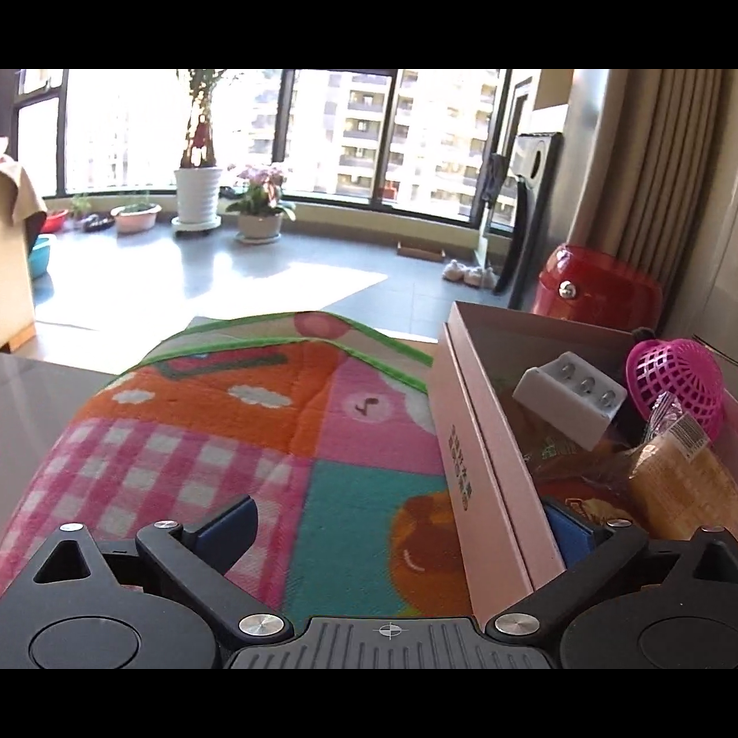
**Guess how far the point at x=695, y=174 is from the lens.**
About 0.752 m.

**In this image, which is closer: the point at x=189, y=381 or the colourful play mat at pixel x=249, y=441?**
The colourful play mat at pixel x=249, y=441.

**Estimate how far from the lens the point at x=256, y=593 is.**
About 0.154 m.

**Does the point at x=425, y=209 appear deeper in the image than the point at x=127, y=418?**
Yep.

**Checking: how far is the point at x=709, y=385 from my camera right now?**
About 0.207 m.

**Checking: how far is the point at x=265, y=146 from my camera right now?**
About 2.552 m.

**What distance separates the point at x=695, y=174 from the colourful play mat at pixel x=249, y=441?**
About 1.121 m.

